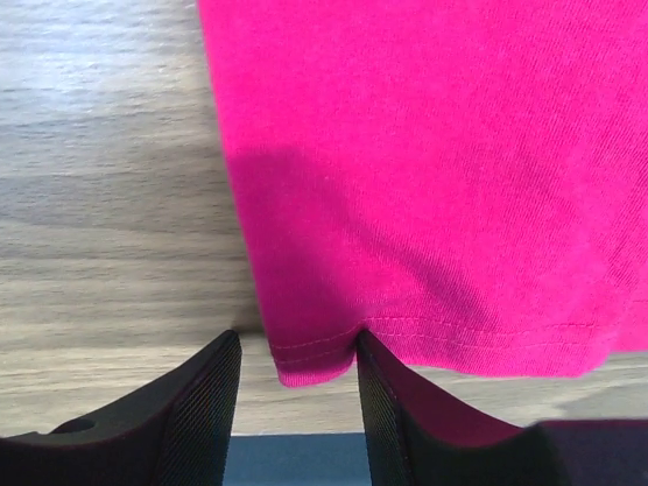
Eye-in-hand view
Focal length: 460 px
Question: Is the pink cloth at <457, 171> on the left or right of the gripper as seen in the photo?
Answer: Right, I think.

